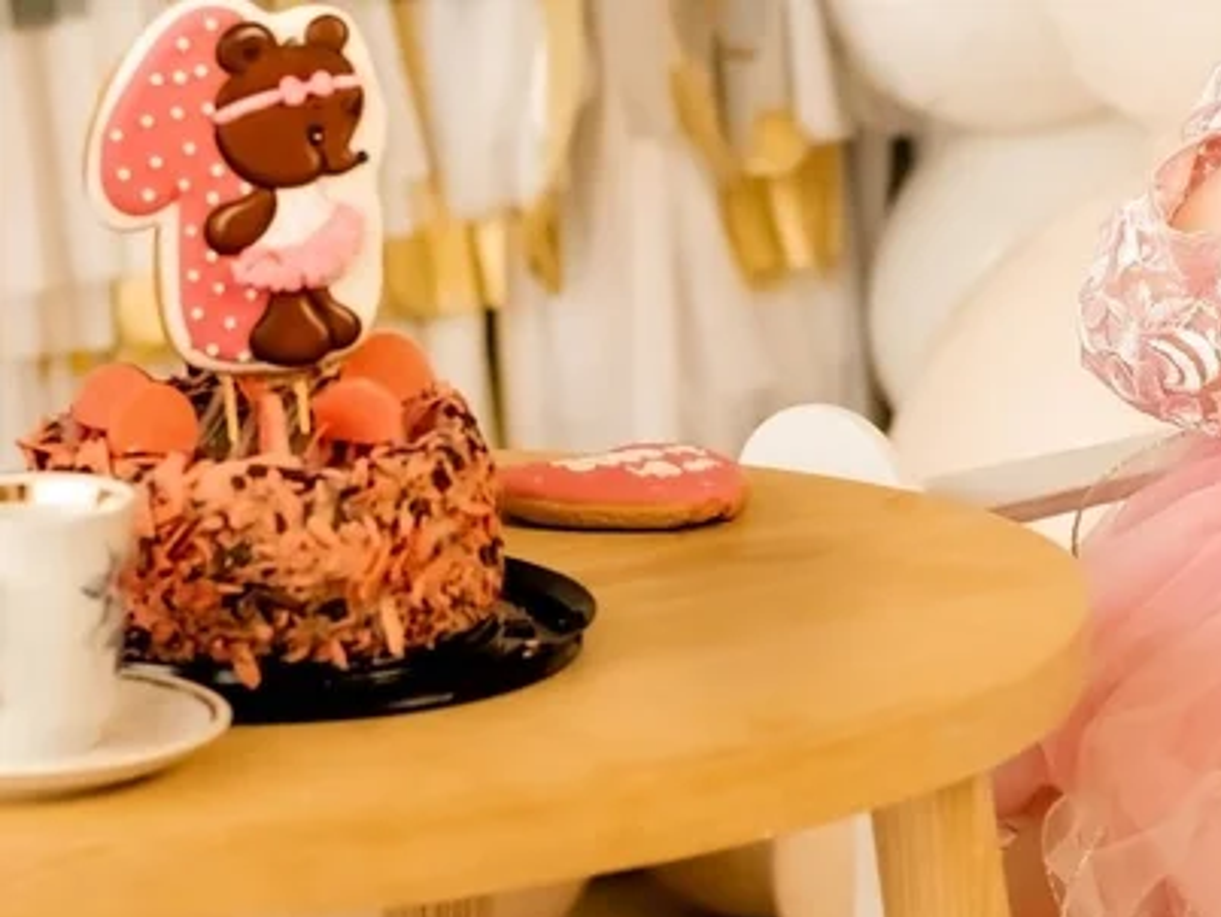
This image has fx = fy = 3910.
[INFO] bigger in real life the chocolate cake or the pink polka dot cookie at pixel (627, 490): chocolate cake
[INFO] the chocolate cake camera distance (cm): 128
